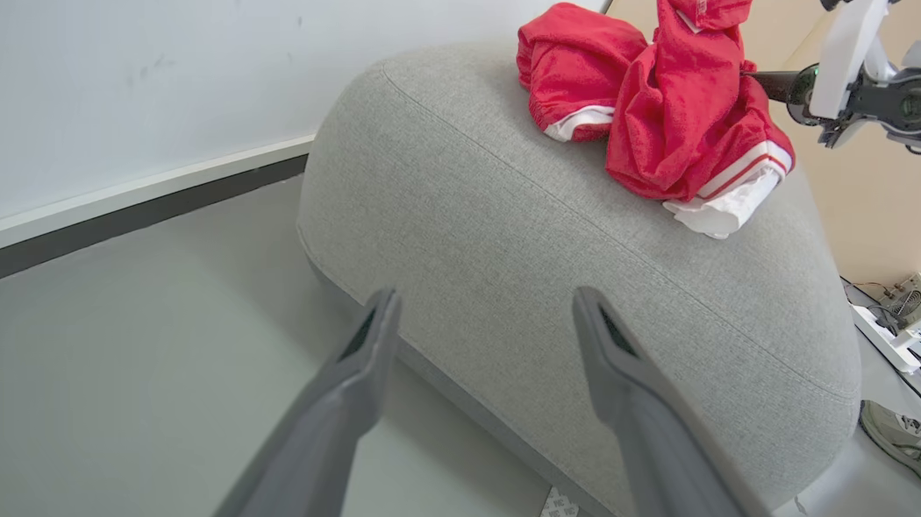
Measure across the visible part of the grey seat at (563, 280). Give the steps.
True span ≈ 53.3 cm
Edges: (307, 163), (857, 415)
Apparent span = sqrt((857 - 307)^2 + (415 - 163)^2) = 605 px
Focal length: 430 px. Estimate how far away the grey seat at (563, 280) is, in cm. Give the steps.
Distance = focal length * true span / apparent span = 430 * 53.3 / 605 = 37.9 cm
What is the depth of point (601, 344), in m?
0.087
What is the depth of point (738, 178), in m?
0.309
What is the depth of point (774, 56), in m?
1.266
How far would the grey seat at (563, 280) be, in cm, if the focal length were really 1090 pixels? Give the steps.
Distance = focal length * true span / apparent span = 1090 * 53.3 / 605 = 96.0 cm
